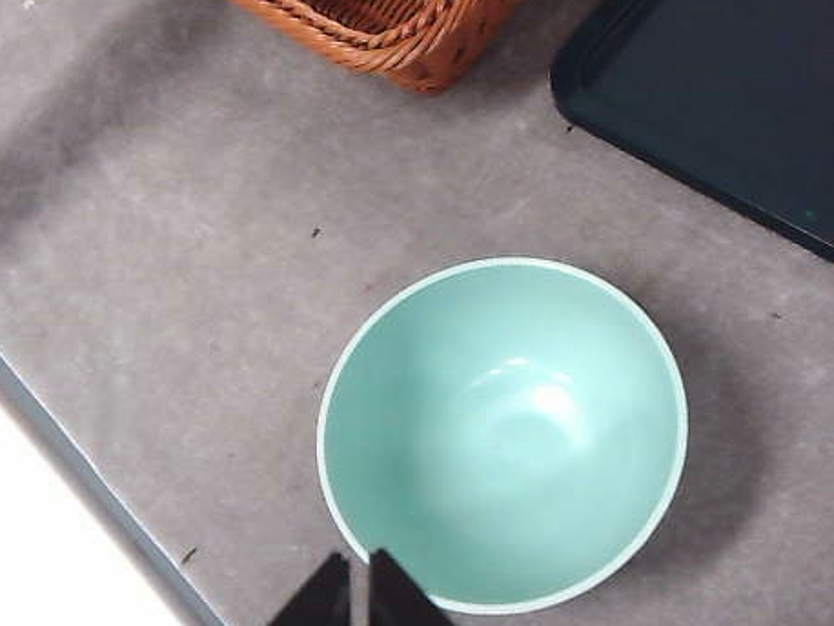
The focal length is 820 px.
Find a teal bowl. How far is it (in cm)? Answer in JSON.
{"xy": [505, 428], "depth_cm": 31.7}
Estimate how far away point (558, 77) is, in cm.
35.8
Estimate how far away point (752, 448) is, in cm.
28.5
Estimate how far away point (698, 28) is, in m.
0.343
